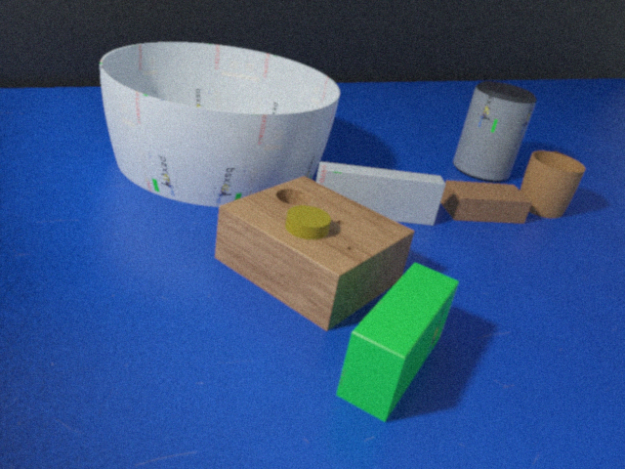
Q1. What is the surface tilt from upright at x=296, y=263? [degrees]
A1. 0

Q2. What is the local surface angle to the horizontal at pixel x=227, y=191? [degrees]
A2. 78

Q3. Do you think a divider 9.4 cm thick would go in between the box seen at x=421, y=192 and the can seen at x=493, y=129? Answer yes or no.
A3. Yes

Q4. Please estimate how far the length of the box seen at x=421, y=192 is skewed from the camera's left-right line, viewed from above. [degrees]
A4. 4

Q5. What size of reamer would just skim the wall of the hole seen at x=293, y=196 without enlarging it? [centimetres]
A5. 3.0

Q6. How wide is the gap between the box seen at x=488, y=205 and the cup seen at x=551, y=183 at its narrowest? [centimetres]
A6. 1.7

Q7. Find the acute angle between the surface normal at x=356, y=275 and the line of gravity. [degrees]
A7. 90

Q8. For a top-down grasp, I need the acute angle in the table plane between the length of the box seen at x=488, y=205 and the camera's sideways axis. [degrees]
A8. 11

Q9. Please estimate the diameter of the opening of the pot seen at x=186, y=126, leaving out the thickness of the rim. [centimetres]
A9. 24.1

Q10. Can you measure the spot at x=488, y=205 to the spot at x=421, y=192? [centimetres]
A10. 8.8

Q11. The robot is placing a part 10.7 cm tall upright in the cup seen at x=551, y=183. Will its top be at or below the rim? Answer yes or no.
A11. No

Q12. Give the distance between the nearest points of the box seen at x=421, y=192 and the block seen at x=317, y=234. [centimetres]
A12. 2.9

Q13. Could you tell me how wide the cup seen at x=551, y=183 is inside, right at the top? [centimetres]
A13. 5.6

